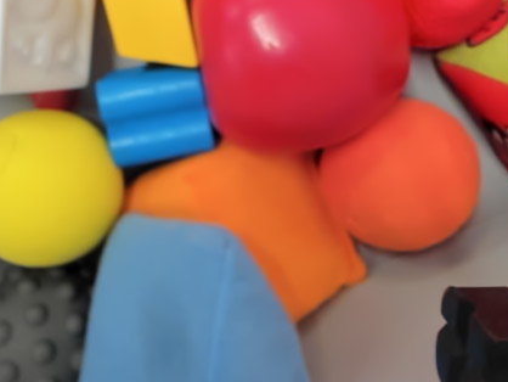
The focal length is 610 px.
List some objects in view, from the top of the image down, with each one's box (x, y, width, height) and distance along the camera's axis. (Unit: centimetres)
blue plastic block: [96, 67, 119, 100], 24.0 cm
orange ball: [320, 100, 160, 152], 21.8 cm
orange beanbag: [126, 141, 240, 179], 24.0 cm

